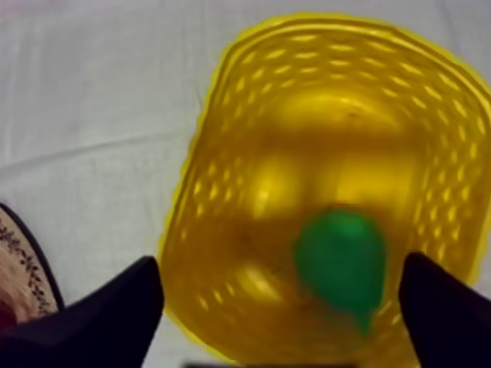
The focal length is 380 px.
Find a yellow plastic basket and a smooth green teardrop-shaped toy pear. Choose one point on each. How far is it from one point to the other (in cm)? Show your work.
Yellow plastic basket: at (465, 117), depth ≈ 23.6 cm
Smooth green teardrop-shaped toy pear: at (340, 260), depth ≈ 24.6 cm
Difference across the image ≈ 12.7 cm
Depth difference = 24.6 − 23.6 = 1.0 cm
Straight-line distance = √(difference across the image² + depth difference²) = √(12.7² + 1.0²) = 12.7 cm
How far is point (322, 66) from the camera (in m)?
0.27
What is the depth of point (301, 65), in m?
0.26
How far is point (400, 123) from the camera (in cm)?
30.0
